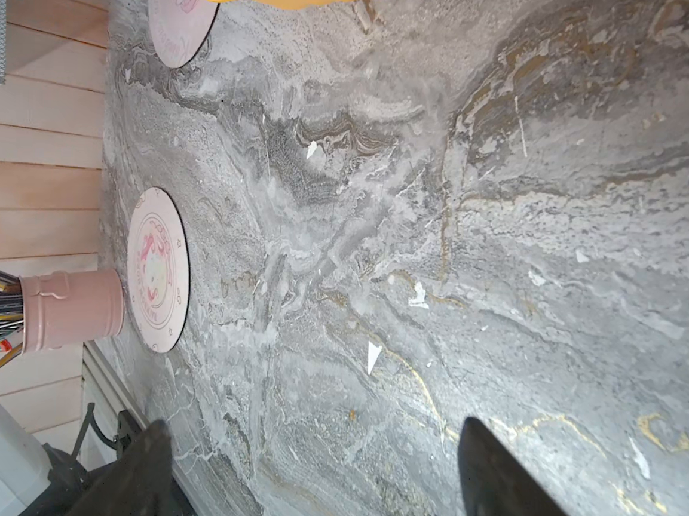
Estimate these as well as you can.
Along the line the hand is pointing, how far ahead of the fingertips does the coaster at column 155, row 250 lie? 34.9 centimetres.
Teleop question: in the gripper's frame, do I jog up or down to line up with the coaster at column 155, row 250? Down.
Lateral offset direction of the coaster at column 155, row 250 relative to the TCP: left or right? Left.
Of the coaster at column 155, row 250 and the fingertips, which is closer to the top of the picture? The coaster at column 155, row 250.
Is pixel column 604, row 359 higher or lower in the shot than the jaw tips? Higher.
